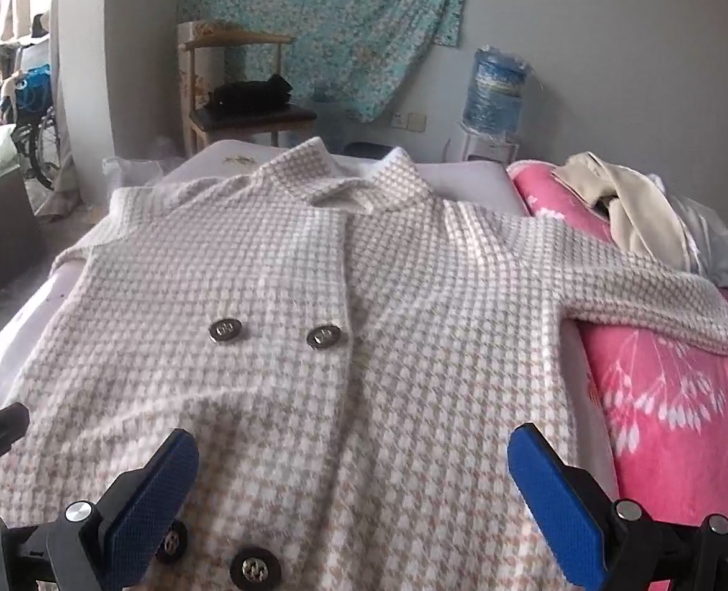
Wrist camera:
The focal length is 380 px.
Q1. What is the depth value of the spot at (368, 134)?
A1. It's about 176.3 cm away.

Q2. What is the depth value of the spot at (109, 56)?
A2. It's about 103.6 cm away.

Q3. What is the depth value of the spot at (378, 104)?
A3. It's about 162.2 cm away.

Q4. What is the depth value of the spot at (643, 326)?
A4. It's about 32.0 cm away.

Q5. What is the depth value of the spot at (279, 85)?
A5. It's about 124.8 cm away.

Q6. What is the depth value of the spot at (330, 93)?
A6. It's about 162.8 cm away.

